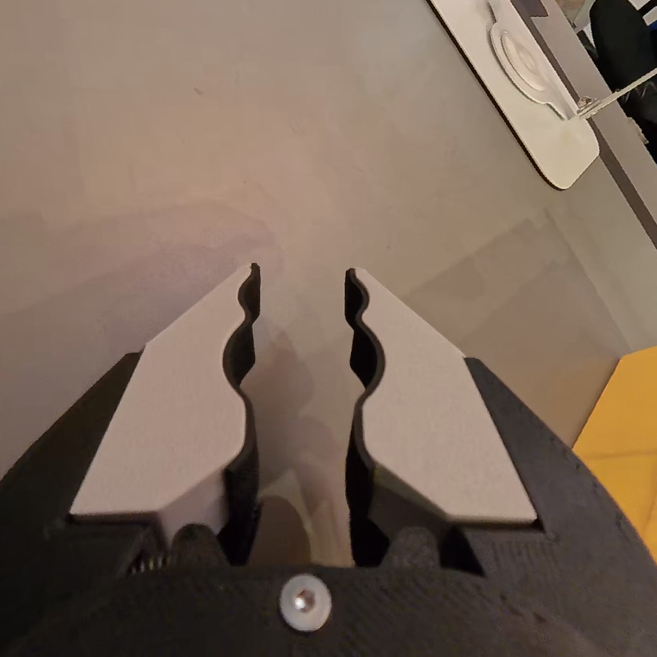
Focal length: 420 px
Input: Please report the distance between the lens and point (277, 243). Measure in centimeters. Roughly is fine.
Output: I'd say 18 centimeters.
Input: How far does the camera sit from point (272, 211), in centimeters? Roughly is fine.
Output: Maybe 18 centimeters.
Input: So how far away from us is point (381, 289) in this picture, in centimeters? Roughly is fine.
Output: Estimated at 12 centimeters.
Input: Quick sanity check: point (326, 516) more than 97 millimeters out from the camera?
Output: Yes.
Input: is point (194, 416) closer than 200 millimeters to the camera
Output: Yes.
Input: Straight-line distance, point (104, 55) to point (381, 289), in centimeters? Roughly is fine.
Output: Looks like 14 centimeters.
